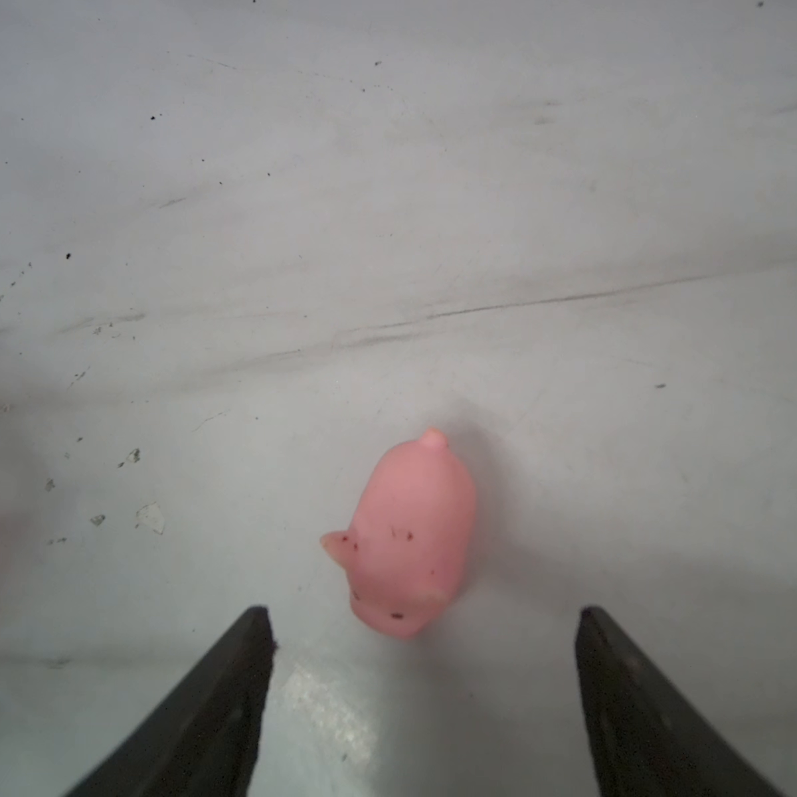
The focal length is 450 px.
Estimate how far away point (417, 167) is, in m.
0.169
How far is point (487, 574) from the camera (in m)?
0.123
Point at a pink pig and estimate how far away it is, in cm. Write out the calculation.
Pixel: (398, 552)
Opposite edges: (361, 496), (462, 572)
Apparent span = sqrt((462 - 361)^2 + (572 - 496)^2) = 126 px
Real span ≈ 3.0 cm
Depth = focal length * real span / apparent span = 450 * 3.0 / 126 = 10.7 cm
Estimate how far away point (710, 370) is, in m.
0.123
